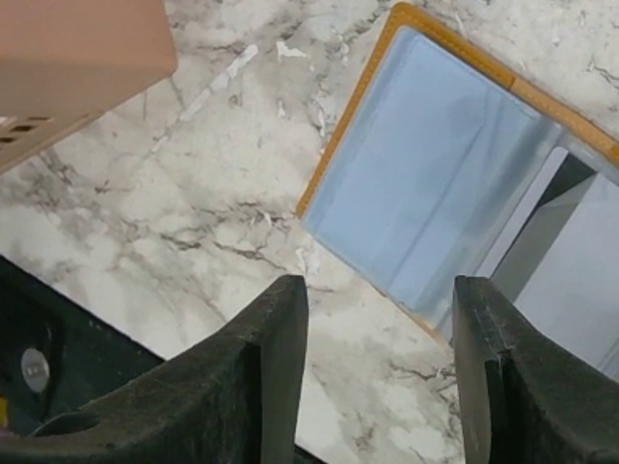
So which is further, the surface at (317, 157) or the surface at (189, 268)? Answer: surface at (189, 268)
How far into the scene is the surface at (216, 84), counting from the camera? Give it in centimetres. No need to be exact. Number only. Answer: 34
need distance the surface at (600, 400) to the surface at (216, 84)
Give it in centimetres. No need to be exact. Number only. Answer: 29
